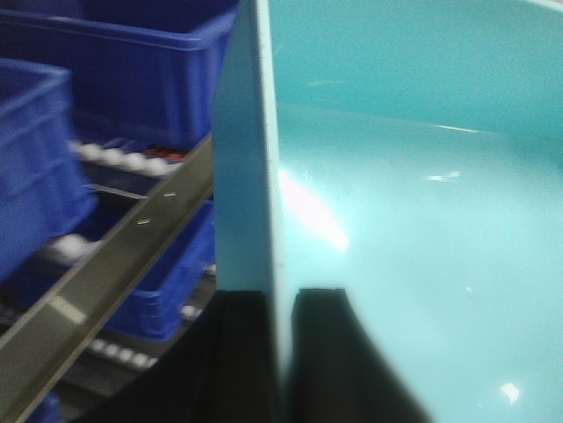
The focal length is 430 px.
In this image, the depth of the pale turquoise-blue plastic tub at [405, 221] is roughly 246 mm.
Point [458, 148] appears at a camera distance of 278 mm.
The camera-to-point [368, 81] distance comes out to 244 mm.
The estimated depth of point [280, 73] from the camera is 237 mm.
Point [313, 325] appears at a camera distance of 94 mm.
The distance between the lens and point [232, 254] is 171 mm.
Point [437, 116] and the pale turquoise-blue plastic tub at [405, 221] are 75 mm apart.
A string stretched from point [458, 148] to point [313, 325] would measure 222 mm.
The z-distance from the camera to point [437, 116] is 274 mm.
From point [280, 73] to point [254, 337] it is 173 mm.
